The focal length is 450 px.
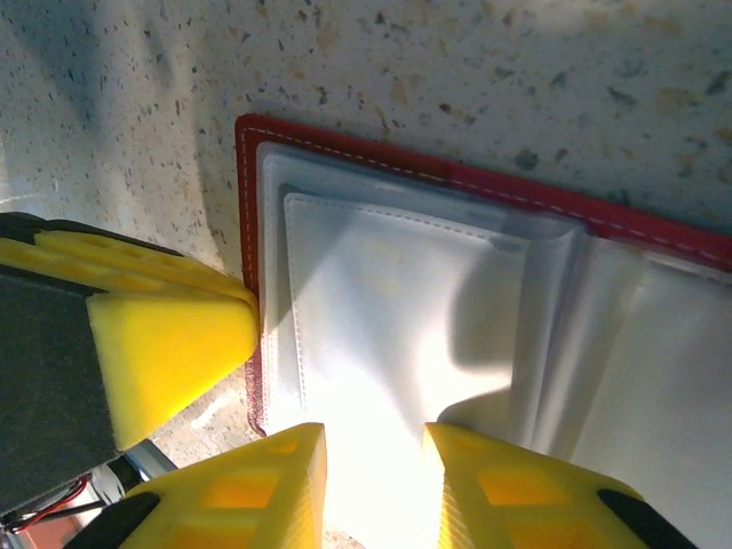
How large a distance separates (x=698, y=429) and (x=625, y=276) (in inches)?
1.00

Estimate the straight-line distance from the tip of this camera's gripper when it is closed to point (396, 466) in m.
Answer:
0.024

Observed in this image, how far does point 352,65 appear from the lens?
88mm

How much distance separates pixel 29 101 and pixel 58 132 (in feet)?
0.098

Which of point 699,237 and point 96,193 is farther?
point 96,193

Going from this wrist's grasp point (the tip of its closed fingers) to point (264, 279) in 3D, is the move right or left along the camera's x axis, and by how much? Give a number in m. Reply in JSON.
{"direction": "left", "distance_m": 0.028}

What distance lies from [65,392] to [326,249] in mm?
61

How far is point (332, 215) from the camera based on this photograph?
94 millimetres

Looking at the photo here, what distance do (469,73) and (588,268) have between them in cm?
3.7

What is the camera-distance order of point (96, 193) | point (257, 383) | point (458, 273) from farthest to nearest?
point (96, 193) → point (257, 383) → point (458, 273)

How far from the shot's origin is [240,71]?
0.108m

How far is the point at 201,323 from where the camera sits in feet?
0.344

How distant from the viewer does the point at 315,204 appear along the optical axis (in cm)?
9.6

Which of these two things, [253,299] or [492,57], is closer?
[492,57]

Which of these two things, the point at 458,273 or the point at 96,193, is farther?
the point at 96,193

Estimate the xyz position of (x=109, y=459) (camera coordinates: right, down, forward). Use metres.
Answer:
(-0.056, 0.039, 0.095)

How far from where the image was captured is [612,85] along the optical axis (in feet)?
0.203

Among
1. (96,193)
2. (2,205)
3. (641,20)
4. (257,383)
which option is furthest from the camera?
(2,205)

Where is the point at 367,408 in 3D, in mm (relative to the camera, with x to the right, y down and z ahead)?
(0, 32, 110)

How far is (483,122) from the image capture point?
7.5 centimetres

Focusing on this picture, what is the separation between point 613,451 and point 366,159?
70 mm

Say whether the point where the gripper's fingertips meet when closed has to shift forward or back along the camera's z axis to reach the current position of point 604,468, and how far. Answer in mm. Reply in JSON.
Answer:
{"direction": "back", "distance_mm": 17}

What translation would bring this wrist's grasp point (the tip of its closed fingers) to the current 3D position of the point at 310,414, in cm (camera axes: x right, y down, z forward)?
(-1.7, 0.3, 3.2)

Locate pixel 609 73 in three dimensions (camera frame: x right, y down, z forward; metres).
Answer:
(0.034, -0.029, 0.062)

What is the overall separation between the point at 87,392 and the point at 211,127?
74 mm

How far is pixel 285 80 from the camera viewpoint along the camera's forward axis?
3.93 inches

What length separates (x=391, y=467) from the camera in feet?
0.373
